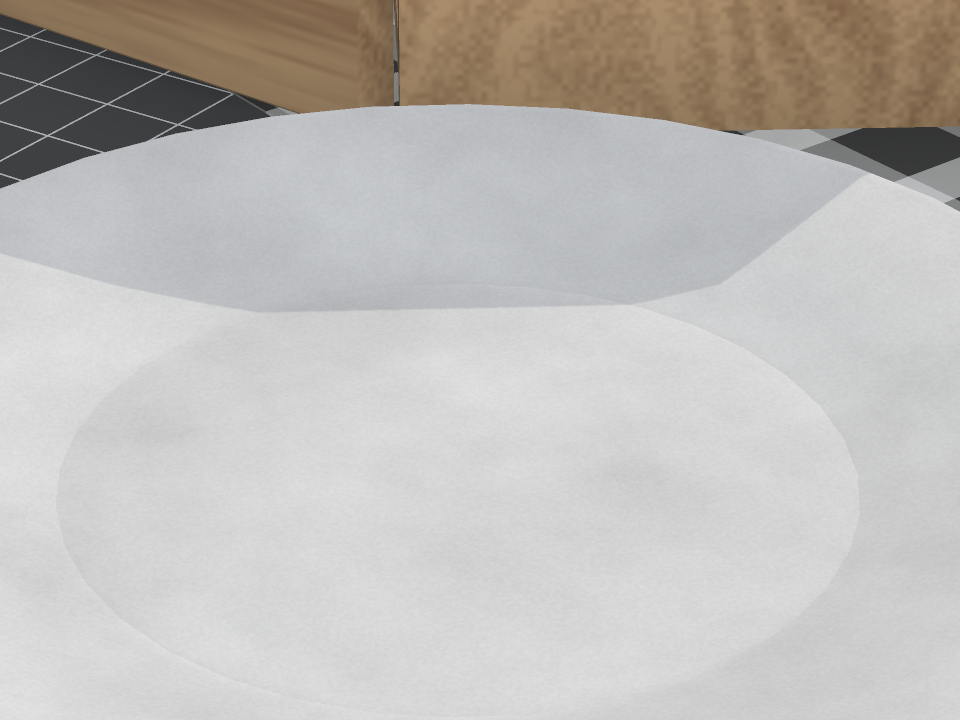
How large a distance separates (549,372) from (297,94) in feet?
0.468

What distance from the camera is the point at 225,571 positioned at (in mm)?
462

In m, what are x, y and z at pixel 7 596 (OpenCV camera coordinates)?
(-0.082, 0.041, 0.446)

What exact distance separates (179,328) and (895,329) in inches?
5.82

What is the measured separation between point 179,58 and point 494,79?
8.6cm

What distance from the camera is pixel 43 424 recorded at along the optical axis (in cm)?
50.2

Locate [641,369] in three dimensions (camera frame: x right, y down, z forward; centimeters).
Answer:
(3.3, 0.2, 52.5)

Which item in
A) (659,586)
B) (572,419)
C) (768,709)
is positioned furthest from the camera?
(572,419)

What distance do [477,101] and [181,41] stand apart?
0.081 metres

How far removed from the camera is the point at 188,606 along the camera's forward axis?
1.484 ft

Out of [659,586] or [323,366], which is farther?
[323,366]

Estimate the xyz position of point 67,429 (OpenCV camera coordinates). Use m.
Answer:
(-0.080, 0.014, 0.503)

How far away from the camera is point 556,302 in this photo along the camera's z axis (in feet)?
1.805

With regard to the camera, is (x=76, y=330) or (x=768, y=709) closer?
(x=768, y=709)

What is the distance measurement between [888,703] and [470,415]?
5.00 inches

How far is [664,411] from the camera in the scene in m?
0.511

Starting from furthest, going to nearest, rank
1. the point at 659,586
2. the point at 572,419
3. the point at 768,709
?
the point at 572,419 → the point at 659,586 → the point at 768,709

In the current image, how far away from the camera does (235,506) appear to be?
480mm

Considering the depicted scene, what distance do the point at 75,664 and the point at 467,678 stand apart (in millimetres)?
65

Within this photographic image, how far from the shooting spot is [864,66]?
2.066 feet

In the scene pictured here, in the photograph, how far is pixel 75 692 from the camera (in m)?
0.418

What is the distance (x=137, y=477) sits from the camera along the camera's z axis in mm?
489

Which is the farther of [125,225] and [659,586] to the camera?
[125,225]
